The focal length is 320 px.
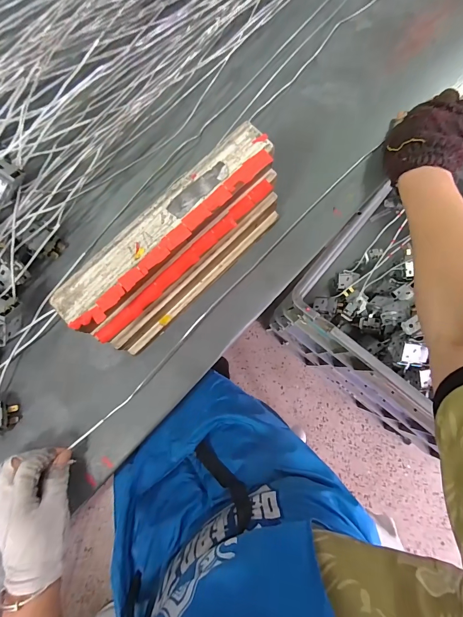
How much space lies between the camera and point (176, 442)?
23.33 inches

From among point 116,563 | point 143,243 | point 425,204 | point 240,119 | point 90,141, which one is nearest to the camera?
point 143,243

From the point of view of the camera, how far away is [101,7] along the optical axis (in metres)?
0.400

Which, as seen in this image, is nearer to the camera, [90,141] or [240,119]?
[90,141]

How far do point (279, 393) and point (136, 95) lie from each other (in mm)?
909

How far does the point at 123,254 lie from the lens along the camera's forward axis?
0.290 meters

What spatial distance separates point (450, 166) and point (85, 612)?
1396 millimetres

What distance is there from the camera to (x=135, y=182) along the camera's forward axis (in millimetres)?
432

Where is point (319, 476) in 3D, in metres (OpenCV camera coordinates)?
(0.132, 0.252, 0.481)

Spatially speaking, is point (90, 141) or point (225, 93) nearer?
point (90, 141)

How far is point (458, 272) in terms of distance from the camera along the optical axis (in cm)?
29.6

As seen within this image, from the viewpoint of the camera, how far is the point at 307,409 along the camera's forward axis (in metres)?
1.068

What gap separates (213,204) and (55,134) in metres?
0.248

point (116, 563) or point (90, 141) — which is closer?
point (90, 141)

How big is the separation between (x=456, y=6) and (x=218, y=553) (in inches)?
31.07

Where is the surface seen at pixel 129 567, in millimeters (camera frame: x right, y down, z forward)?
(-154, 393, 486)

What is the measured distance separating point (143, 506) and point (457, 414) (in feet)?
1.635

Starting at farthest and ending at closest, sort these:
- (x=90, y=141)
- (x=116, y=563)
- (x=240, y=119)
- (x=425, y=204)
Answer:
1. (x=116, y=563)
2. (x=240, y=119)
3. (x=90, y=141)
4. (x=425, y=204)

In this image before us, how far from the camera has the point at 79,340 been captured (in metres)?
0.396

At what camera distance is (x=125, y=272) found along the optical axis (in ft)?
0.952

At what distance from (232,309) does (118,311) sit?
0.143 meters

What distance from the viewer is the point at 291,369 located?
42.82 inches

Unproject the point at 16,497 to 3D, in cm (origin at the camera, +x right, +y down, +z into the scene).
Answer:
(-21.1, 18.6, 31.5)
